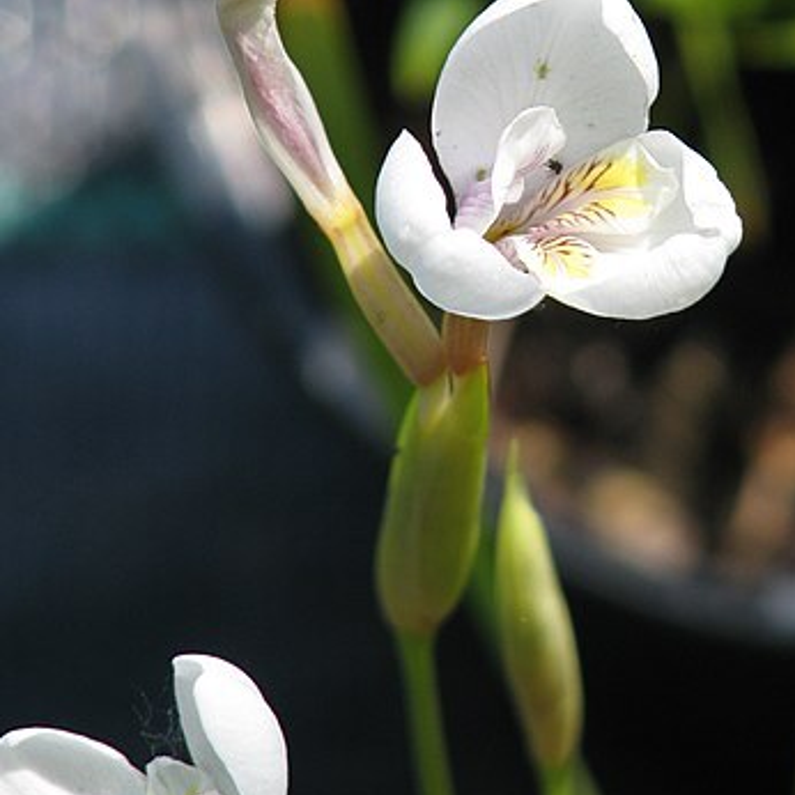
<question>Of the two, the green sheath on bud at (536, 630) and the surface at (274, 283), which one is farther back?</question>
<answer>The surface at (274, 283) lies farther out.</answer>
<question>What's the straight distance from the surface at (274, 283) over to the green sheath on bud at (536, 630) in centimeters?</question>
<answer>Somewhere around 24.2 centimetres.</answer>
<question>Tell me how far into the scene the white flower at (557, 168) sits, measured from the camera. Give it in centimeters.</question>
<answer>I'd estimate 31.4 centimetres.</answer>
<question>What is the distance between the camera and the flower petal at (545, 70) in centimeters?</question>
<answer>Maybe 30.5 centimetres.</answer>
<question>i need the depth for the surface at (297, 295)
Give it in centimeters.</question>
<answer>I'd say 57.0 centimetres.</answer>
<question>Depth to the surface at (194, 118), please. Give it in centimeters.</question>
<answer>58.5 centimetres.</answer>
<question>Depth of the surface at (251, 178) from the viewer in centimeters?</question>
<answer>It's about 58.2 centimetres away.</answer>
